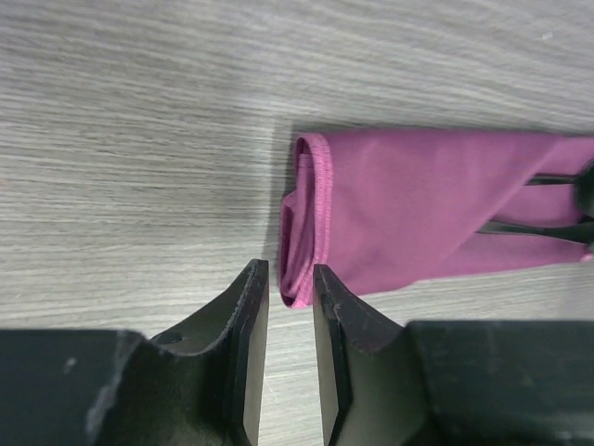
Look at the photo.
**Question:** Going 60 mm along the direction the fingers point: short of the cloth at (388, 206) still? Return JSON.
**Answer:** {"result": false}

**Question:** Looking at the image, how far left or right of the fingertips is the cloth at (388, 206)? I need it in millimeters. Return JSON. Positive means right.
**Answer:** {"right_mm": 48}

